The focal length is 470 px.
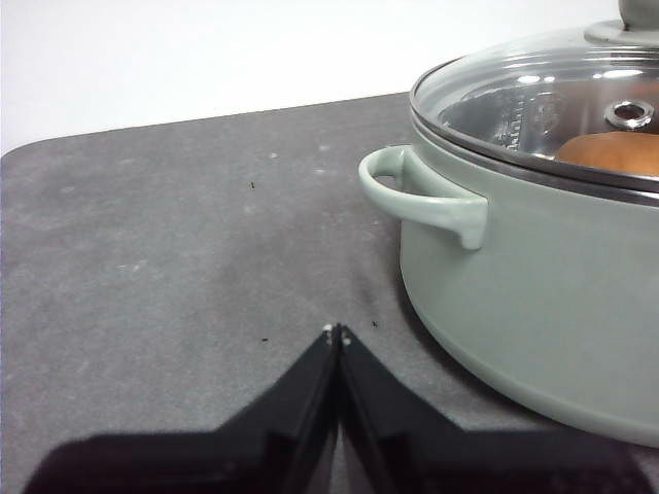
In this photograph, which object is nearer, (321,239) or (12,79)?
(321,239)

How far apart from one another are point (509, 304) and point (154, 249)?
317mm

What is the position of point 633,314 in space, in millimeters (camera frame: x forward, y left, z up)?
(171, -108, -24)

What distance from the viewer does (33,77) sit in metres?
0.656

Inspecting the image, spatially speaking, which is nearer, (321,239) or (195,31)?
(321,239)

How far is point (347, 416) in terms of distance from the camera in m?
0.103

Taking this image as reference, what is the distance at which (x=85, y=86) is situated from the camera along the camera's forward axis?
67.7 centimetres

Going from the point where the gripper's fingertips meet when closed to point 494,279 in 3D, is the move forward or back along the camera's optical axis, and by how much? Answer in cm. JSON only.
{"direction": "forward", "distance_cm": 7.1}

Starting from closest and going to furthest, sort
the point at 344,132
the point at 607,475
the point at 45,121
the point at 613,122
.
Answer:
the point at 607,475, the point at 613,122, the point at 344,132, the point at 45,121

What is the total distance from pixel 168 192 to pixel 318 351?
445mm

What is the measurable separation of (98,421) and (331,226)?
0.237 m

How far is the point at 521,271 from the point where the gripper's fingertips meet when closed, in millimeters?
97

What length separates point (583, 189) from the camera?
0.165 m

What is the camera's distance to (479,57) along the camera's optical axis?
0.314 metres

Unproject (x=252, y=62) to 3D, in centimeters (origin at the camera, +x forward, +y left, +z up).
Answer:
(70.9, 12.8, 28.1)

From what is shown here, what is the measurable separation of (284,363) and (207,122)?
51.7 cm

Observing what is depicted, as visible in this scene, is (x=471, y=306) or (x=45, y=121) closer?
(x=471, y=306)

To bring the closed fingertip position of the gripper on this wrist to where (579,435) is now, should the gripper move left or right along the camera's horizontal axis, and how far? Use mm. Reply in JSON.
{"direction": "right", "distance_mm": 29}

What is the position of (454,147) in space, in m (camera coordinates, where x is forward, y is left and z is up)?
(0.206, -0.051, 0.044)

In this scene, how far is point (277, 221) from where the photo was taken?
0.440 meters

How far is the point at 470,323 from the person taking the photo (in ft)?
0.744

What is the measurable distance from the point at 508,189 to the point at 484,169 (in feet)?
0.046

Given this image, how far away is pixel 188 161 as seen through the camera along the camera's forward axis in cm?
58.6

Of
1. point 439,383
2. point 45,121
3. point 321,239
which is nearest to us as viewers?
point 439,383

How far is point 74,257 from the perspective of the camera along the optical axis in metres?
0.411

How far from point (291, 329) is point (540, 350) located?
0.539ft

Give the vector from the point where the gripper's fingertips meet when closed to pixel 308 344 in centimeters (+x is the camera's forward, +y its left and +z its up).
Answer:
(17.1, 1.9, -3.6)
